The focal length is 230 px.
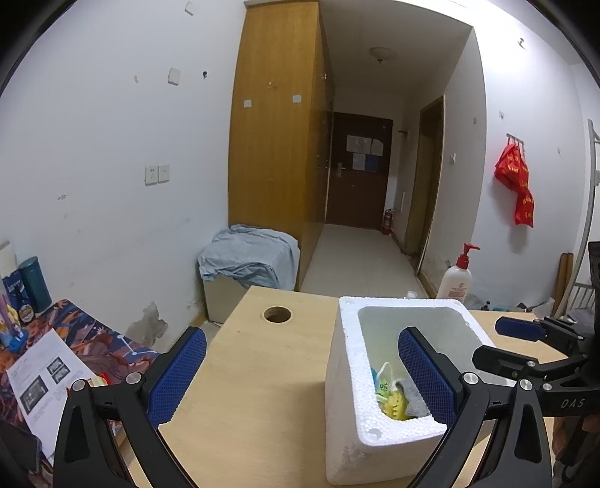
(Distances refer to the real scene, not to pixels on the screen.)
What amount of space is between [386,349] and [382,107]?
4227 millimetres

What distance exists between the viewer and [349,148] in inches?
141.70

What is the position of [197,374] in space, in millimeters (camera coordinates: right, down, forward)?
(-169, 185, 317)

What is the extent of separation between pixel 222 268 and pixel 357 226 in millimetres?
3252

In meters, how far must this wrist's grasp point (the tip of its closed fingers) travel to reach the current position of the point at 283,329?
0.34

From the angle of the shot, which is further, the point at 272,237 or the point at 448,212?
the point at 448,212

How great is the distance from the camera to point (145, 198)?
2.765 ft

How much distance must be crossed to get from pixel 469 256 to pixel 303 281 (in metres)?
1.47

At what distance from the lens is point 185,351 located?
3.41 inches

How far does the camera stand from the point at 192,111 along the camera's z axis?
989 mm

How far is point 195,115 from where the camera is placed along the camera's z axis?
3.397 ft

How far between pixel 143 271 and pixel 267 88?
4.680ft

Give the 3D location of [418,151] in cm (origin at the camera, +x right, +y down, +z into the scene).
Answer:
(151.1, -141.1, 245.9)

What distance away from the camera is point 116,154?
0.61 meters

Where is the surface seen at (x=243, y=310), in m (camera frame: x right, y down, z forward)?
(-0.128, 0.109, 0.497)

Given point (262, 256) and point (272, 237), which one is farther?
point (272, 237)

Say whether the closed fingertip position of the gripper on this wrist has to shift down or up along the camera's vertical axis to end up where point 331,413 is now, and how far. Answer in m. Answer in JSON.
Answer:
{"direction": "down", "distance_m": 0.139}

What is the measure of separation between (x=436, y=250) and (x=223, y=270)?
6.222 ft

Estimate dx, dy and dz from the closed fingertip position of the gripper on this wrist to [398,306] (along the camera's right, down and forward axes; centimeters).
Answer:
(11.4, 1.8, 12.0)

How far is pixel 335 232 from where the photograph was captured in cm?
377.1

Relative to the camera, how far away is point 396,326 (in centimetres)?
25.7

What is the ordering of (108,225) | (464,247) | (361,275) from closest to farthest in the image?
(464,247), (108,225), (361,275)

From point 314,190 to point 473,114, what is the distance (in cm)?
166.9

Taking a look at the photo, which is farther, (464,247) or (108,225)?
(108,225)

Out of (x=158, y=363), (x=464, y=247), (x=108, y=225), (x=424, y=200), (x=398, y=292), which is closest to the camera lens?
(x=158, y=363)

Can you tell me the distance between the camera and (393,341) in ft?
0.86

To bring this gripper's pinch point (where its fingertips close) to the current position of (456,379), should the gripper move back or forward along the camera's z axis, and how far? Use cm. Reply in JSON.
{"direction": "back", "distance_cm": 6.7}
